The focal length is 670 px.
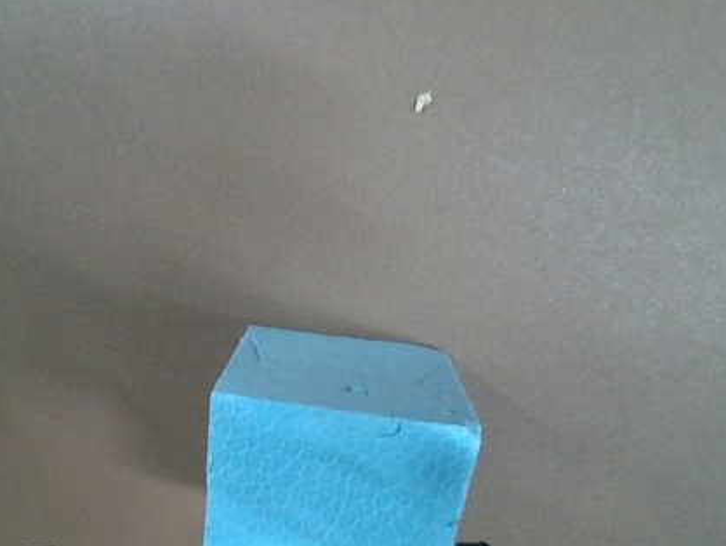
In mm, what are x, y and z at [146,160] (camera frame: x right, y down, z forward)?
(-61, -31, 186)

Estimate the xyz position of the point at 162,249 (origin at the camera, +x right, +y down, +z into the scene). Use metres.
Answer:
(-0.058, -0.007, 0.191)

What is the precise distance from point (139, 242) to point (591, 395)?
139 mm

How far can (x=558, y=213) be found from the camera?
19.1 cm

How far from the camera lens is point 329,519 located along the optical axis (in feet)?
0.48

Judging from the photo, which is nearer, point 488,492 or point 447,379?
point 447,379

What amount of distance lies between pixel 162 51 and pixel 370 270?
82 mm

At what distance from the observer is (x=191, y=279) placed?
0.631ft

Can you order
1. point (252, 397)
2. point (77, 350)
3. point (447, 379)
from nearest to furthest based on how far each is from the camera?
point (252, 397) → point (447, 379) → point (77, 350)

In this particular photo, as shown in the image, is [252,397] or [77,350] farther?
[77,350]

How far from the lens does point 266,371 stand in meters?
0.16

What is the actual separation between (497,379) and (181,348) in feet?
0.31

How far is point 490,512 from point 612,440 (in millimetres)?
42

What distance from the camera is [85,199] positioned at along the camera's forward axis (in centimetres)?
18.8

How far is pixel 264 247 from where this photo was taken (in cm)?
19.1

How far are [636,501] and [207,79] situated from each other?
17.7cm

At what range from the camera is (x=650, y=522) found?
0.21m

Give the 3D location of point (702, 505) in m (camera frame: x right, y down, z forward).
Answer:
(0.103, 0.071, 0.208)

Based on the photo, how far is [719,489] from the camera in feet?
0.68

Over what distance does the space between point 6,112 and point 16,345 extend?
0.225 ft

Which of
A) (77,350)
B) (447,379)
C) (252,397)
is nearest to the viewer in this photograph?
(252,397)

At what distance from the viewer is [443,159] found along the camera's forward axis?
0.19 metres
